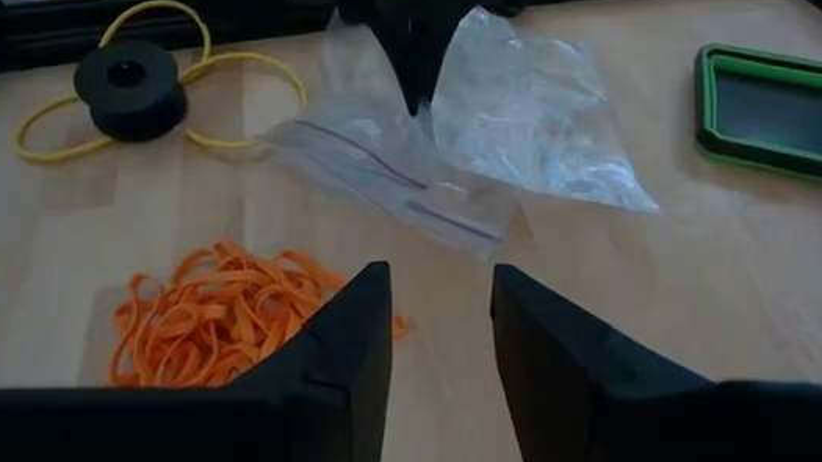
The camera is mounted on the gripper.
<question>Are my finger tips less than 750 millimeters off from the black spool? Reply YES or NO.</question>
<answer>YES</answer>
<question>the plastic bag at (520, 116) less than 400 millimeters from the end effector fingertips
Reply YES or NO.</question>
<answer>YES</answer>
